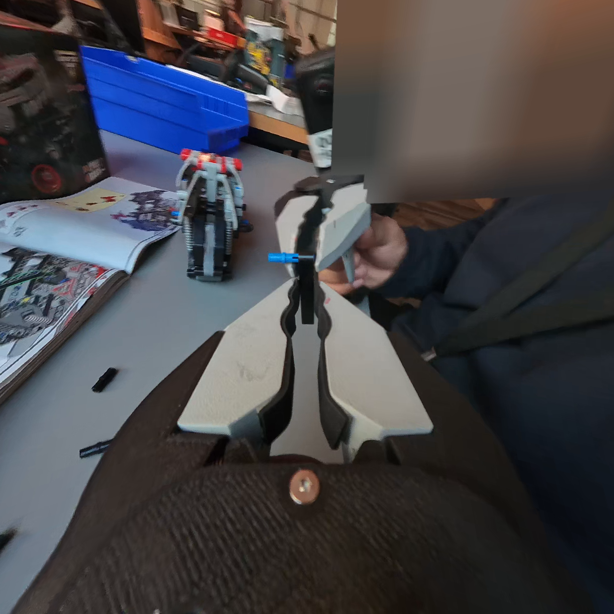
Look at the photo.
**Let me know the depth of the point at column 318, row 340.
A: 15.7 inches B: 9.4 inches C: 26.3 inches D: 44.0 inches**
B

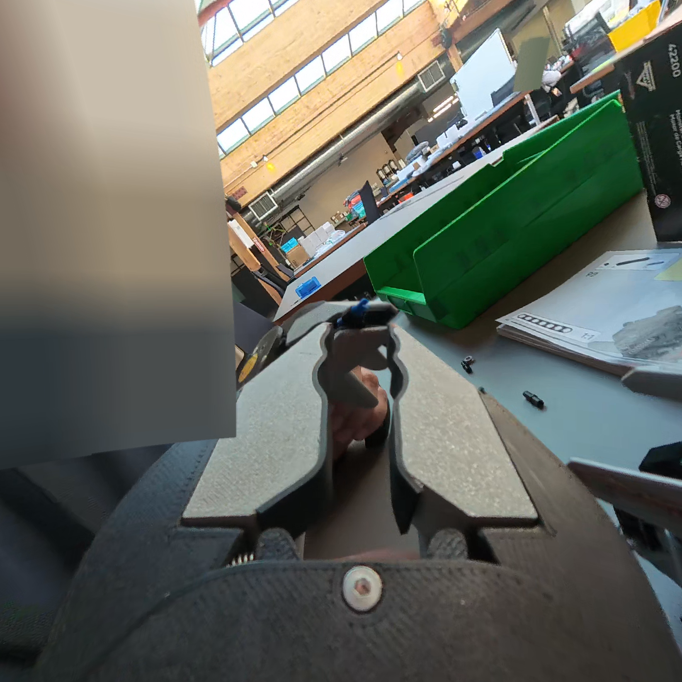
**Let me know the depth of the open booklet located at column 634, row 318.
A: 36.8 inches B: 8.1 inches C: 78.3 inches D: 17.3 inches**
B

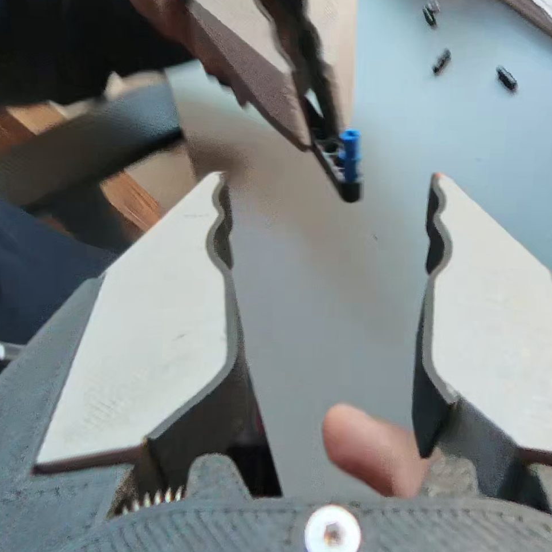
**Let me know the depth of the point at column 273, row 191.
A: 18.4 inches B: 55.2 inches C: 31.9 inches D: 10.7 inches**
D

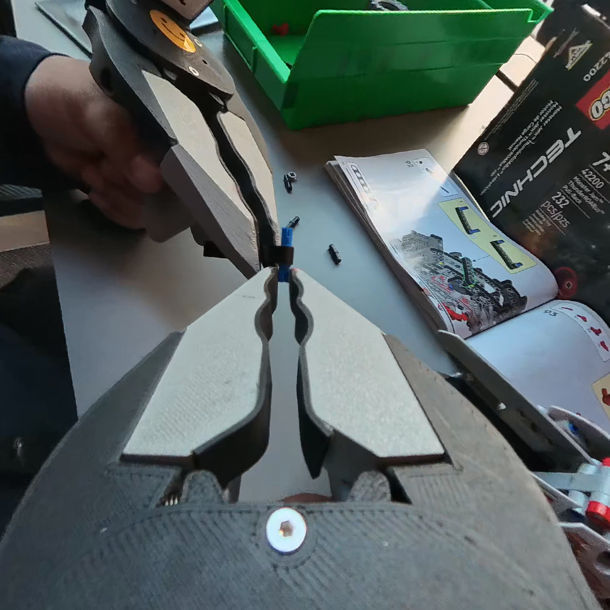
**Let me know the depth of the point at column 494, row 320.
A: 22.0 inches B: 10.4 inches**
B

